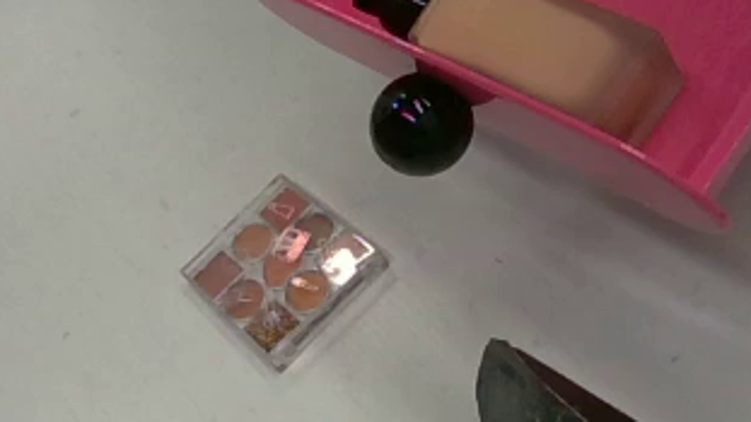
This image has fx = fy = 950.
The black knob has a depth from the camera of eleven inches.
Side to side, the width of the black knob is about one inch.
